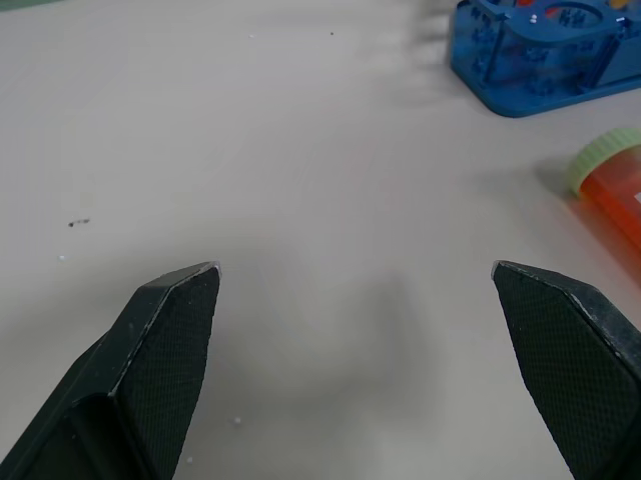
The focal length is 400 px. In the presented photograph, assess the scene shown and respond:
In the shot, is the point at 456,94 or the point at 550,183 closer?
the point at 550,183

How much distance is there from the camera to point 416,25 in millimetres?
282

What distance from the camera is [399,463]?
0.366 feet

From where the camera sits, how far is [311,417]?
0.394 feet

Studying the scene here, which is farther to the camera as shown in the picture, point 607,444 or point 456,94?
point 456,94

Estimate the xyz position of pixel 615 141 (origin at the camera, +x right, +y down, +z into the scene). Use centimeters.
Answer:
(12.4, -4.2, 16.2)

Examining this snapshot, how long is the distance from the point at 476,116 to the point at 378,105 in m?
0.055

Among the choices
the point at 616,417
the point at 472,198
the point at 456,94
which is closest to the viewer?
the point at 616,417

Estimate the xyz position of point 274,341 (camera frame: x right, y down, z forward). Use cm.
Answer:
(-1.5, 3.4, 13.5)

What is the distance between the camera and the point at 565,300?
0.072 meters

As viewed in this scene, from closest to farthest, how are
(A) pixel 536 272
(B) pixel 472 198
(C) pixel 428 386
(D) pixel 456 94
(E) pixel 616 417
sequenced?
(E) pixel 616 417 < (A) pixel 536 272 < (C) pixel 428 386 < (B) pixel 472 198 < (D) pixel 456 94

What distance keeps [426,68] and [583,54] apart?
3.34 inches

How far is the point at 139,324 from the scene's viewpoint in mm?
66

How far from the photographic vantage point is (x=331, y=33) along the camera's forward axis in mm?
279

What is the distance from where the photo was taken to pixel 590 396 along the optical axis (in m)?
0.065

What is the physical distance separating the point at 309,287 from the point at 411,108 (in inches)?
5.19

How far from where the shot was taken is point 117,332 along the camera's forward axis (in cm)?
6.5

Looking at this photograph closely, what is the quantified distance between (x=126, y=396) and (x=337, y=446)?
0.077 m

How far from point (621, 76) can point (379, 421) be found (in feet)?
0.759

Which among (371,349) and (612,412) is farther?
(371,349)

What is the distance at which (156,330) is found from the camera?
2.62 inches

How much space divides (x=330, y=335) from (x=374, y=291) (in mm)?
25

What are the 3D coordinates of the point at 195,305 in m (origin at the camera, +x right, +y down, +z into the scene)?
(-0.026, 0.014, 0.084)
